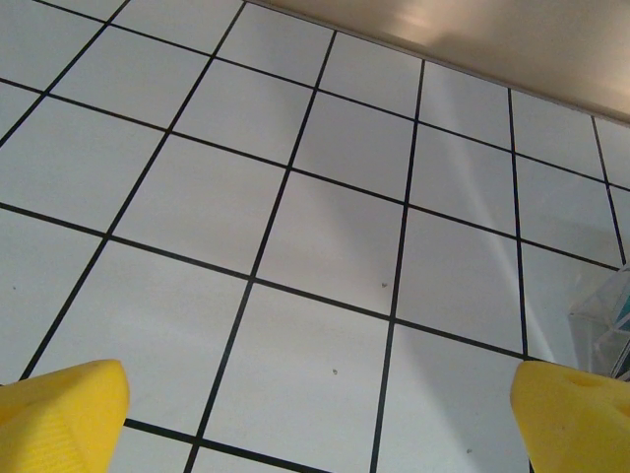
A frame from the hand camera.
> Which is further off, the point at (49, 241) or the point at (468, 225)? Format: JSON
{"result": "point at (468, 225)"}
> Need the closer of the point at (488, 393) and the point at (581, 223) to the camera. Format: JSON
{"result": "point at (488, 393)"}
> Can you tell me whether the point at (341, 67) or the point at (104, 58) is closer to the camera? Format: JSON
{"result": "point at (104, 58)"}
